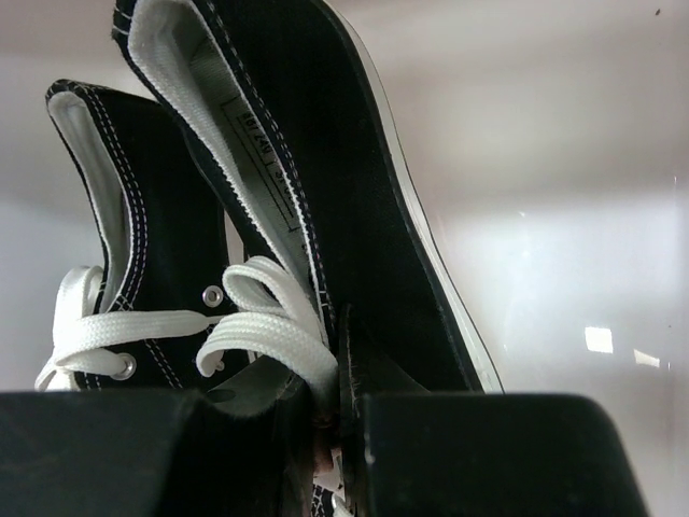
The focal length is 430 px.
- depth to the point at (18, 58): 18 cm
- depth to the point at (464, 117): 19 cm
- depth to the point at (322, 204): 12 cm
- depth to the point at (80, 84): 14 cm
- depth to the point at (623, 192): 18 cm
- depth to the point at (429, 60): 18 cm
